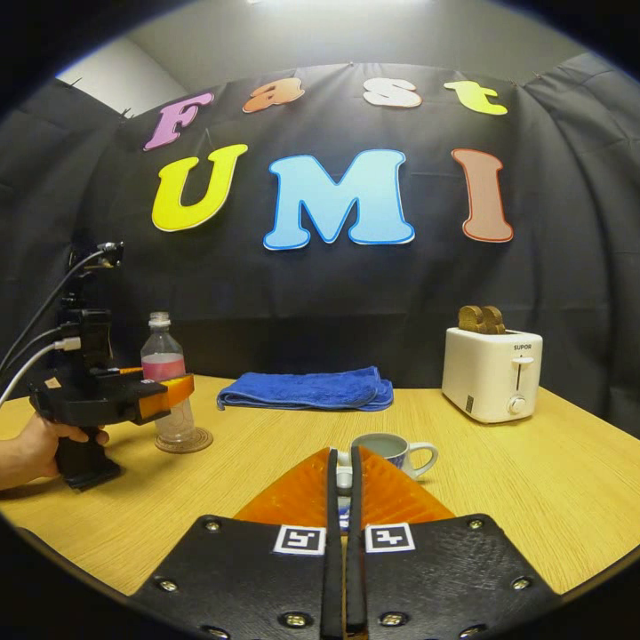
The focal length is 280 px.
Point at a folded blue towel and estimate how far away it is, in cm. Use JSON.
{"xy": [304, 389], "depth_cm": 55.7}
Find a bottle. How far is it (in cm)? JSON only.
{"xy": [166, 368], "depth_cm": 30.1}
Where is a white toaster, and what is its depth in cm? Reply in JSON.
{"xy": [492, 373], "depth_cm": 39.3}
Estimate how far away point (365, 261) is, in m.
0.622
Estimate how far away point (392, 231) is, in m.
0.609
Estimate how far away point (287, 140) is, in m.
0.632
